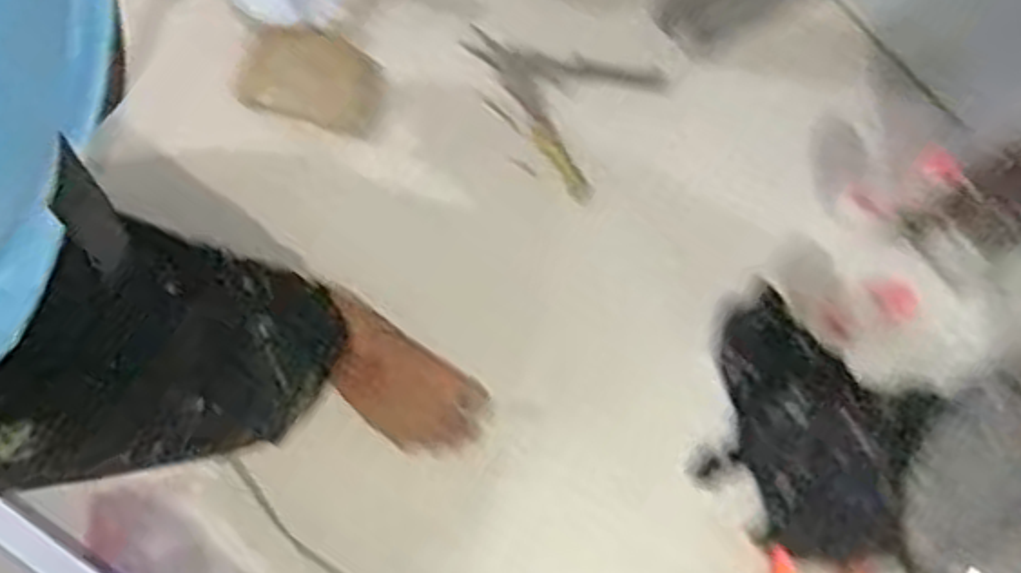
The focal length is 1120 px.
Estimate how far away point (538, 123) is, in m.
1.351
